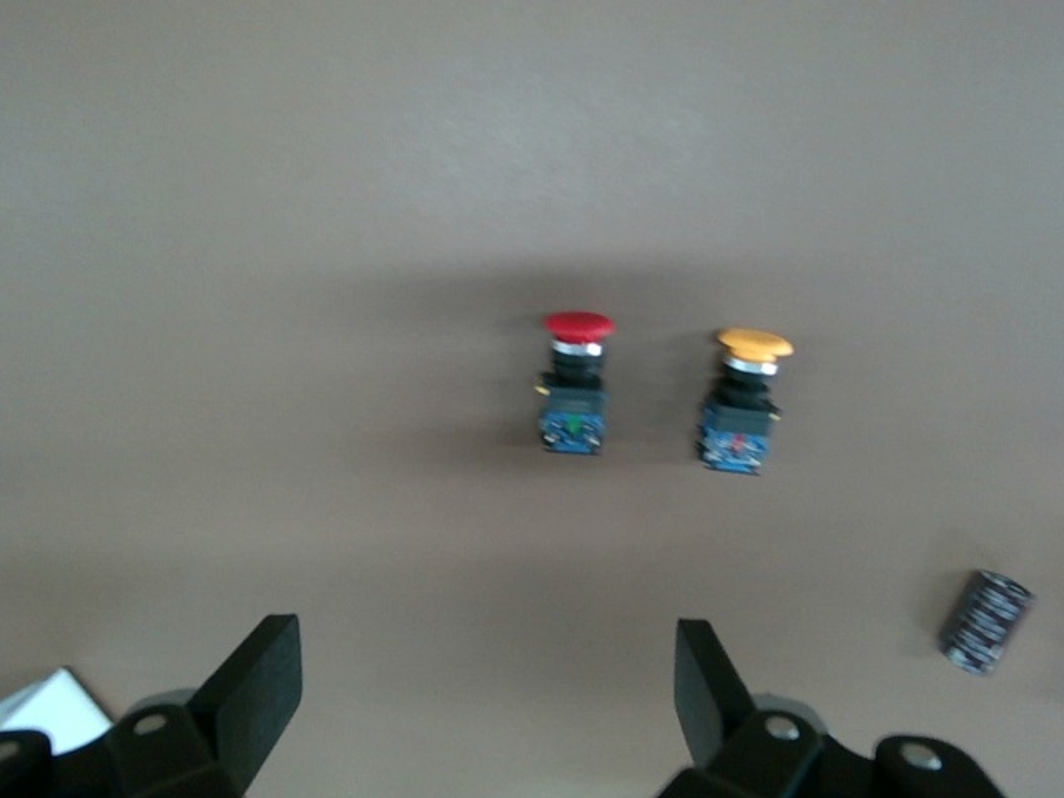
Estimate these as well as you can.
1. What's the camera depth reading for the small black cylinder? Roughly is fine.
Somewhere near 0.41 m.
2. Whats the length of the small black cylinder
Roughly is fine.
Looks like 0.07 m.
3. How far is the red-capped button from me, looking through this camera? Roughly is fine.
About 0.36 m from the camera.
